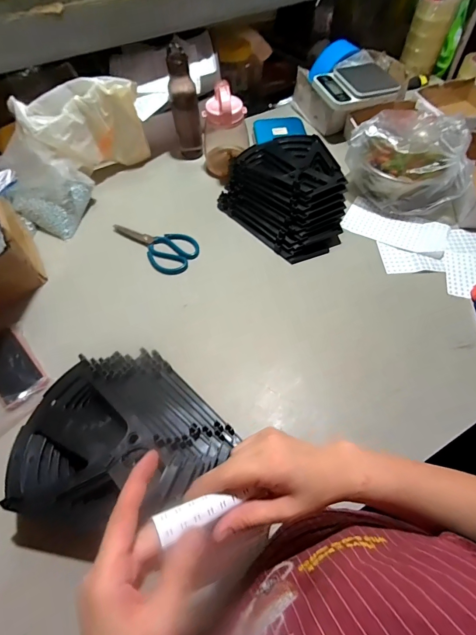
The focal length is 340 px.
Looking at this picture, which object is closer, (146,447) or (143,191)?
(146,447)

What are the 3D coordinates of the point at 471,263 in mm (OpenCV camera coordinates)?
(520, -120, 740)

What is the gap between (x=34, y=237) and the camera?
82.2cm

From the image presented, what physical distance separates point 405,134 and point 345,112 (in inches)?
9.62

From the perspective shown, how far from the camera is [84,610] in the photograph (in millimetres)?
233

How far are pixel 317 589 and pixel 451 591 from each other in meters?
0.096

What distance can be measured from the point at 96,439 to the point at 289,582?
330 mm

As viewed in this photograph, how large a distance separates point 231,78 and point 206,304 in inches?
31.27

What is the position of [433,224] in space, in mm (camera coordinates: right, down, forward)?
(472, -224, 806)

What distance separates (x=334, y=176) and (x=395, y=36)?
40.89 inches

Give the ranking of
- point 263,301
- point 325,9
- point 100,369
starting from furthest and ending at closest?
1. point 325,9
2. point 263,301
3. point 100,369

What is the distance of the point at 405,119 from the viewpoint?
804 mm

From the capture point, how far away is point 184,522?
10.80 inches

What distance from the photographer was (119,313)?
70.0cm

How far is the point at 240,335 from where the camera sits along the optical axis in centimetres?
67.2

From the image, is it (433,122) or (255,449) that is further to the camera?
(433,122)

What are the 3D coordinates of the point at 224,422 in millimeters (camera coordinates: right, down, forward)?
(-22, 172, 554)

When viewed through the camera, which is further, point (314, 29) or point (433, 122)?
point (314, 29)

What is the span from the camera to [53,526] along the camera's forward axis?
0.458 m

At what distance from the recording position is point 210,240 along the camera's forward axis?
0.792 m

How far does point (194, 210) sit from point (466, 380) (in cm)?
68.5

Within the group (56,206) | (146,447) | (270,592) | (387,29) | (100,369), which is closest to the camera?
(270,592)

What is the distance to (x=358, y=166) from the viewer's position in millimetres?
810
